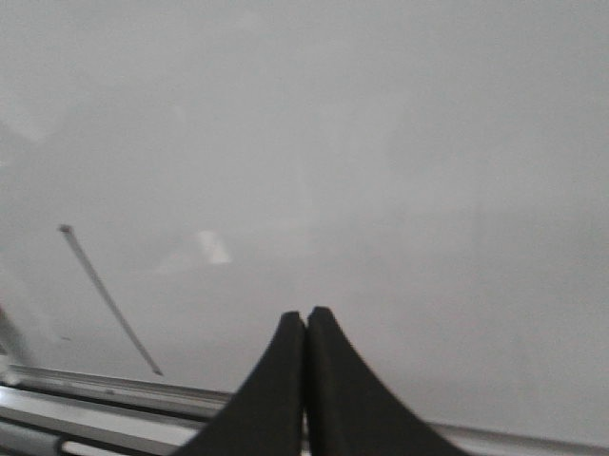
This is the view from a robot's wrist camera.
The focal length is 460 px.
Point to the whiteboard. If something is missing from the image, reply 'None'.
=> (x=381, y=142)
